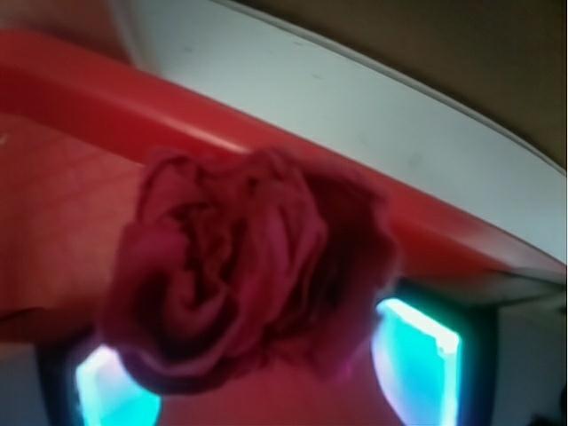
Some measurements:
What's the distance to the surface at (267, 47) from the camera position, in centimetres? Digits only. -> 9.6
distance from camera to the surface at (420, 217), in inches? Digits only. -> 2.7
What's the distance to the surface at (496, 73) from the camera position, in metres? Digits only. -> 0.085
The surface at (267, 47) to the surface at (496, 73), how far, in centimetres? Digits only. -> 7.4
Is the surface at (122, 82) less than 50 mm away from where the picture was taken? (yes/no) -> No.
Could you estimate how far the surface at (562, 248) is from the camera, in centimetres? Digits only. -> 10.4
